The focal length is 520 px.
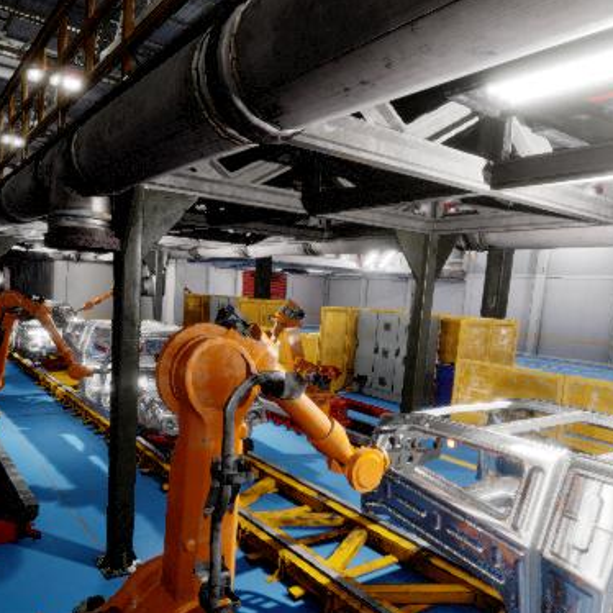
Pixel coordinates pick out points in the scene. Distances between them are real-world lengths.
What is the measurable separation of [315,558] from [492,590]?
1.48 meters

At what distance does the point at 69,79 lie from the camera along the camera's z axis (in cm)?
1354

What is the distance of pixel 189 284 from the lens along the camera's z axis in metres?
33.1

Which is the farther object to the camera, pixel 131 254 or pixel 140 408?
pixel 140 408

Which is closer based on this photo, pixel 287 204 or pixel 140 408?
pixel 287 204

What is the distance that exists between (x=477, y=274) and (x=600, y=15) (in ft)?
102

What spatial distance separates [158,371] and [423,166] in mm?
2372

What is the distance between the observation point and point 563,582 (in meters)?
2.62

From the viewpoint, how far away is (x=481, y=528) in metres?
2.96

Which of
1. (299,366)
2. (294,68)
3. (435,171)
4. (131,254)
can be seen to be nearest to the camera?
(294,68)

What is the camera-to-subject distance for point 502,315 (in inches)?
527

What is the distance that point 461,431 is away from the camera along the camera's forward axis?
129 inches

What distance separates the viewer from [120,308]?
4.26 metres

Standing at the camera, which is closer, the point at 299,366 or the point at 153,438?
the point at 153,438

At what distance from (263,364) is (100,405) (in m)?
6.38

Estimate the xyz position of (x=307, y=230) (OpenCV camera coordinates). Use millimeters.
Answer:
(-38, -1120, 8215)

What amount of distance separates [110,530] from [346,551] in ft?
7.30

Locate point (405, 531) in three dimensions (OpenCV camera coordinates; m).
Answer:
(1.00, 2.34, 5.36)

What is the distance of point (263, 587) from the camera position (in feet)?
14.4

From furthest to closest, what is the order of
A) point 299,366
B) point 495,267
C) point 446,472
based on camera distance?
point 495,267
point 299,366
point 446,472

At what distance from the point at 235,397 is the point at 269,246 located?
792 centimetres

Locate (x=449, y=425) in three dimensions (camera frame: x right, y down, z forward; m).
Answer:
(0.88, 0.76, 3.36)

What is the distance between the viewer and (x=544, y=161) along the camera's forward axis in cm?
380
